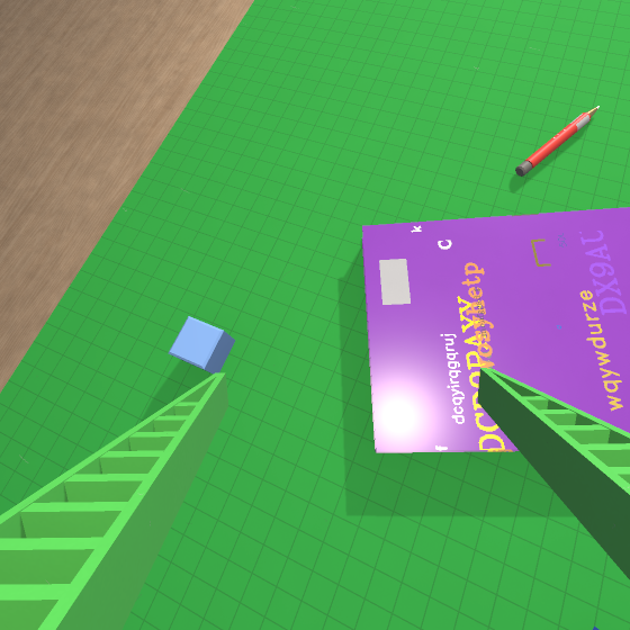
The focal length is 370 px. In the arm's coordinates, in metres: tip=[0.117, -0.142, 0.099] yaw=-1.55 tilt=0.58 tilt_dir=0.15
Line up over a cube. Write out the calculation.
Cube: at (203, 345)
Where the gripper would land: (354, 412)
Gap right in the picture ≈ -0.090 m
Gap up in the picture ≈ 0.041 m
Picture right, in the arm's axes = (cos(yaw), sin(yaw)) = (cos(-1.55), sin(-1.55)) = (0.021, -1.000)
Picture up, in the arm's axes = (-sin(yaw), cos(yaw)) = (1.000, 0.021)
Move = gap right × picture right + gap up × picture up = -0.090 × (0.021, -1.000) + 0.041 × (1.000, 0.021) = (0.039, 0.091) m
Goal = tip + move = (0.117, -0.142) + (0.039, 0.091) = (0.156, -0.051) m
Distance to move = √(0.039² + 0.091²) = 0.099 m
Lined up before the move (within 0.02 m)? 0.099 ≥ 0.02, so no
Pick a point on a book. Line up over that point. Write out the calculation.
Book: at (496, 316)
Where the gripper would land: (354, 412)
Gap right in the picture ≈ 0.088 m
Gap up in the picture ≈ 0.053 m
Picture right, in the arm's axes = (cos(yaw), sin(yaw)) = (cos(-1.55), sin(-1.55)) = (0.021, -1.000)
Picture up, in the arm's axes = (-sin(yaw), cos(yaw)) = (1.000, 0.021)
Move = gap right × picture right + gap up × picture up = 0.088 × (0.021, -1.000) + 0.053 × (1.000, 0.021) = (0.055, -0.087) m
Goal = tip + move = (0.117, -0.142) + (0.055, -0.087) = (0.172, -0.229) m
Distance to move = √(0.055² + (-0.087)²) = 0.103 m
Lined up before the move (within 0.02 m)? 0.103 ≥ 0.02, so no
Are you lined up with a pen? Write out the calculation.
Pen: at (555, 143)
Where the gripper would land: (354, 412)
Gap right in the picture ≈ 0.154 m
Gap up in the picture ≈ 0.186 m
Picture right, in the arm's axes = (cos(yaw), sin(yaw)) = (cos(-1.55), sin(-1.55)) = (0.021, -1.000)
Picture up, in the arm's axes = (-sin(yaw), cos(yaw)) = (1.000, 0.021)
Move = gap right × picture right + gap up × picture up = 0.154 × (0.021, -1.000) + 0.186 × (1.000, 0.021) = (0.189, -0.150) m
Goal = tip + move = (0.117, -0.142) + (0.189, -0.150) = (0.306, -0.292) m
Distance to move = √(0.189² + (-0.150)²) = 0.241 m
Lined up (within 0.02 m)? 0.241 ≥ 0.02, so no
